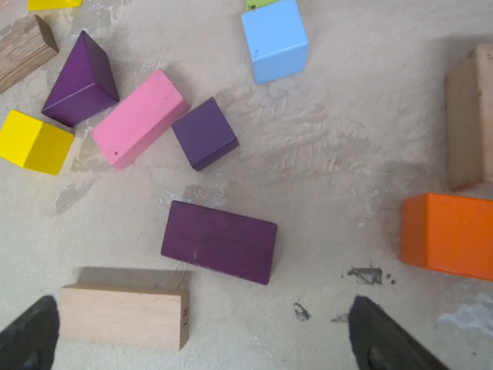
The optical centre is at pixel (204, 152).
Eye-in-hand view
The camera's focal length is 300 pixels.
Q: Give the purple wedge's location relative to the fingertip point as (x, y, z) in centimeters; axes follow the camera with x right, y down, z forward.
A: (-7.9, -9.2, 9.5)
